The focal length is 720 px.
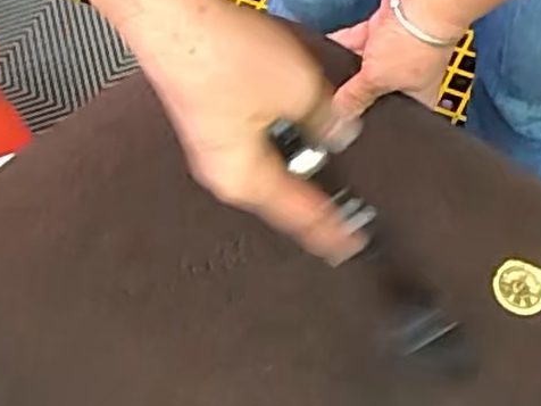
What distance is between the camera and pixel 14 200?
0.606 m

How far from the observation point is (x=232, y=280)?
1.734ft

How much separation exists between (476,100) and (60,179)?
1.317 ft

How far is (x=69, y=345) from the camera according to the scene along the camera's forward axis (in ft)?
1.873

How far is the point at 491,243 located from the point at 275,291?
0.156 meters

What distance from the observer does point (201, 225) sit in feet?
1.761

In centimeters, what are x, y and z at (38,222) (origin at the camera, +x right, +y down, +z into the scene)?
(-18.3, 1.7, 59.1)

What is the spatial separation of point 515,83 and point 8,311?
18.56 inches

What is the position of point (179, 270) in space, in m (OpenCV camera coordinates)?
(-0.067, 0.051, 0.539)

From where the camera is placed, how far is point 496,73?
655mm

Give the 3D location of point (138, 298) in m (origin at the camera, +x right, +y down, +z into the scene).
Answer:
(-0.098, 0.073, 0.547)

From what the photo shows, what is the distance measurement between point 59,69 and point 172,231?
2.826 feet

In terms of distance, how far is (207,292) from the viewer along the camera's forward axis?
0.532m

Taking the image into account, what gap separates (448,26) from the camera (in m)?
0.431

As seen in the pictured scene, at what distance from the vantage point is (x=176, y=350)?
54.0cm

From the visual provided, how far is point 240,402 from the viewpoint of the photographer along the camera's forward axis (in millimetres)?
527
